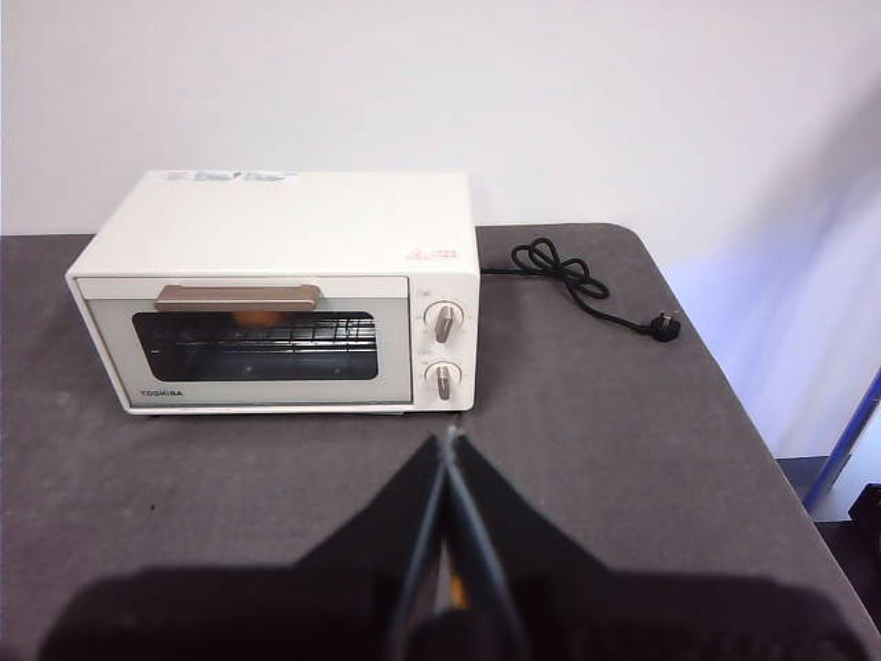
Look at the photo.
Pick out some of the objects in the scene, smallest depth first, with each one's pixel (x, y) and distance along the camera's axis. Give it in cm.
- white toaster oven: [203, 291]; 54.5 cm
- black power cord: [540, 258]; 94.4 cm

